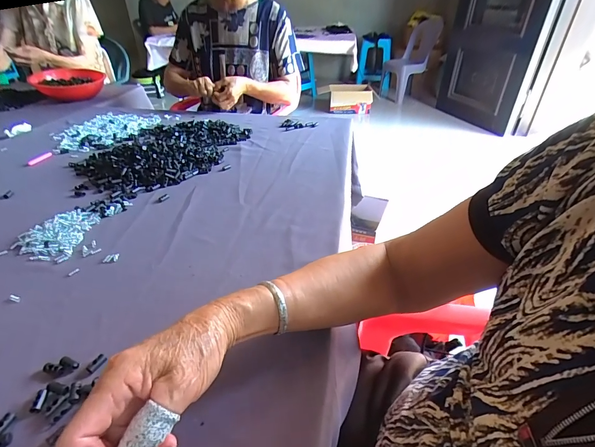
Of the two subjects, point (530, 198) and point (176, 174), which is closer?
point (530, 198)

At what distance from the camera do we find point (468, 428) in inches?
9.79

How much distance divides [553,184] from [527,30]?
8.010 feet

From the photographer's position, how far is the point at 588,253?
20.1cm

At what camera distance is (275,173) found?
68.9 centimetres

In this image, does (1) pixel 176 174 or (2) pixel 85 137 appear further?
(2) pixel 85 137

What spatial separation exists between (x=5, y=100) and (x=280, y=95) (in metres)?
0.958

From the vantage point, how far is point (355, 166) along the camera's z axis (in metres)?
1.084

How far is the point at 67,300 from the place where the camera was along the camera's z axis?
0.408 meters

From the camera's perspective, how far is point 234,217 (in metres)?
0.558

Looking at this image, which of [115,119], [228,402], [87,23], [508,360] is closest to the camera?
[508,360]

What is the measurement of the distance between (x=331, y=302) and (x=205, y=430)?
6.25 inches

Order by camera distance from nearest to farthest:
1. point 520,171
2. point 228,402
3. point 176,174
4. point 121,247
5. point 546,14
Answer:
point 520,171 < point 228,402 < point 121,247 < point 176,174 < point 546,14

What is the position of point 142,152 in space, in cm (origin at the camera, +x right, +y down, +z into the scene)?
(-32.1, -14.6, 66.9)

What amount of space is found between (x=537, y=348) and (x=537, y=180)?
12.1 centimetres

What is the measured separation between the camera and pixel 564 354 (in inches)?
7.78

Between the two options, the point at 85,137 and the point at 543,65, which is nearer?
the point at 85,137

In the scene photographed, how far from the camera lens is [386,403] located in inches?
15.53

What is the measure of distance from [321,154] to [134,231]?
1.470 feet

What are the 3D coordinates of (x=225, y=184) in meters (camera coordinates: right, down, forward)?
(-0.145, -0.079, 0.650)

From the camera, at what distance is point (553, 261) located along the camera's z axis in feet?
0.739

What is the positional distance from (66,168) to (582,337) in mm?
866

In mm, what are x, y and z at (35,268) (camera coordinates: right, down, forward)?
(-365, 63, 452)
